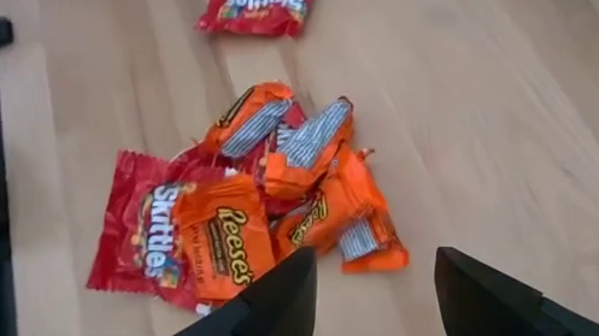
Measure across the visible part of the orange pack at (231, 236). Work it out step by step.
Real span ≈ 5.0 cm
Edges: (183, 250), (267, 227)
Apparent span = √((267 - 183)² + (250 - 227)²) = 87 px
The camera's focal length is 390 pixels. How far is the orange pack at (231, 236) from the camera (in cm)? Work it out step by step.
Distance from the camera = focal length × real span / apparent span = 390 × 5.0 / 87 = 22.4 cm
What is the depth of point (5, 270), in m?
0.266
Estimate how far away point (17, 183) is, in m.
0.284
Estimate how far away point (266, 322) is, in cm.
6.3
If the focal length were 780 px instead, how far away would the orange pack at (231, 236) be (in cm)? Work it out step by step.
Distance from the camera = focal length × real span / apparent span = 780 × 5.0 / 87 = 44.8 cm
